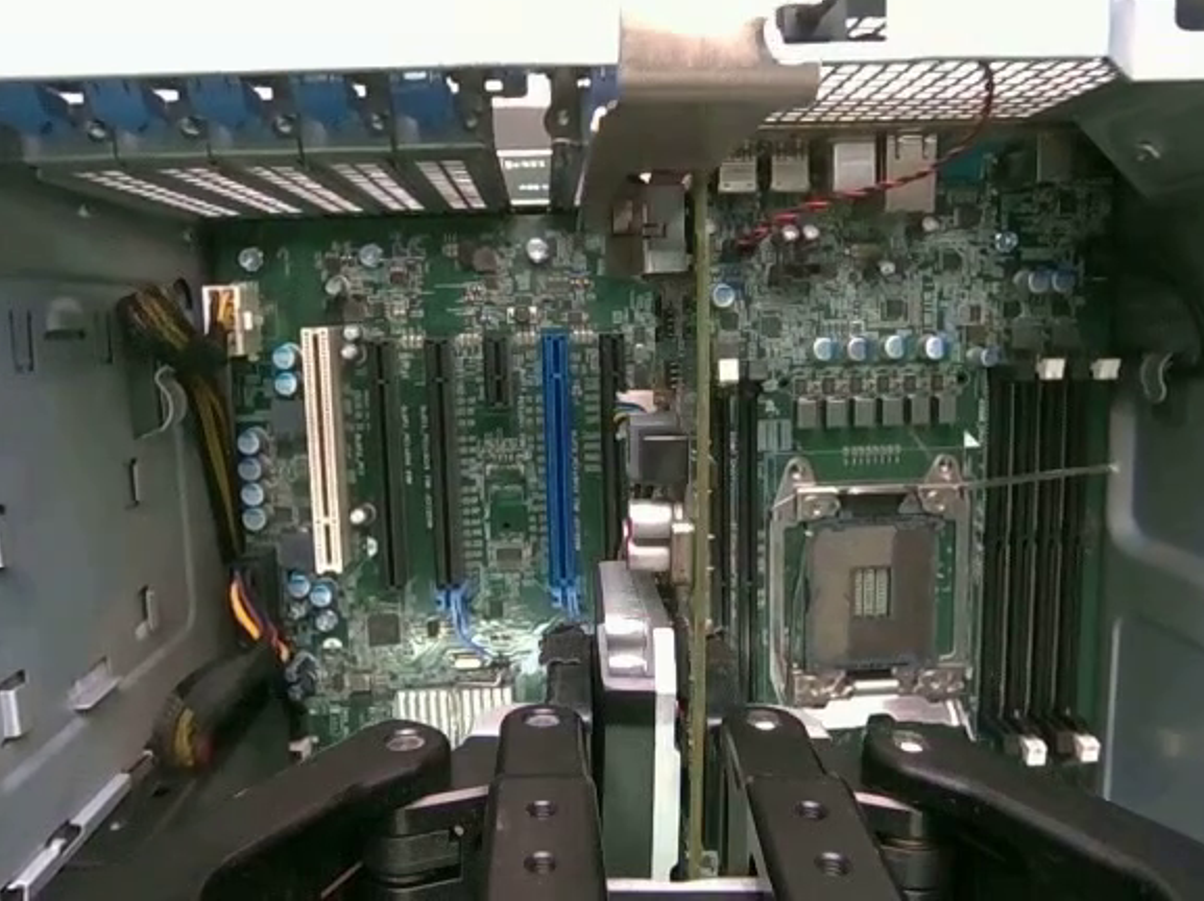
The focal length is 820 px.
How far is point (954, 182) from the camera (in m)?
0.294
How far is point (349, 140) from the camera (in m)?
0.180
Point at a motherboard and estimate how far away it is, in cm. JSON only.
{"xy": [466, 395], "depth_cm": 29.5}
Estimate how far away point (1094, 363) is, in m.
0.286
